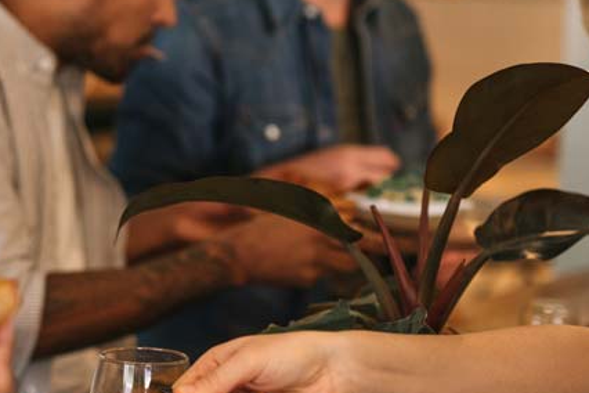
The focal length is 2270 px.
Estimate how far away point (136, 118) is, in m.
2.751
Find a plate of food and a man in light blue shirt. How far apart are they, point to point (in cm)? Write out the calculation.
Plate of food: pixel (403, 202), depth ≈ 244.8 cm
Man in light blue shirt: pixel (35, 122), depth ≈ 247.8 cm
Offset across the image ≈ 40.6 cm
Depth offset = 247.8 − 244.8 = 3.0 cm
Distance = √(offset across the image² + depth offset²) = √(40.6² + 3.0²) = 40.7 cm
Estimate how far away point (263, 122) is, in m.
2.753
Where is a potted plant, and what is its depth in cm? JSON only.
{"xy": [452, 177], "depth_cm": 188.1}
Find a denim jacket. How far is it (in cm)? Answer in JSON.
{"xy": [264, 98], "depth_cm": 276.1}
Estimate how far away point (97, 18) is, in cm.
255.7
